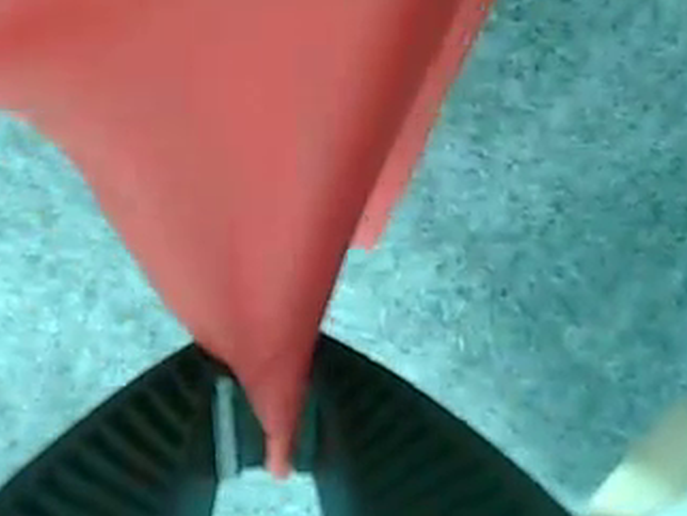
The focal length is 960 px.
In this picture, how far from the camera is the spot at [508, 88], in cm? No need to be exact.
Maybe 17 centimetres.
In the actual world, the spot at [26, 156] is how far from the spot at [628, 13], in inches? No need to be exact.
About 4 inches, straight-line.
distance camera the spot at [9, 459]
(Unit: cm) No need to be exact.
Around 20 centimetres.
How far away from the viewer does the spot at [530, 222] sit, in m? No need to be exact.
It's 0.18 metres away.
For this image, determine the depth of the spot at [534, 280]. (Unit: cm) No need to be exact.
19 centimetres from the camera.
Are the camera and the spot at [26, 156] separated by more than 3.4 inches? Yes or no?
Yes.
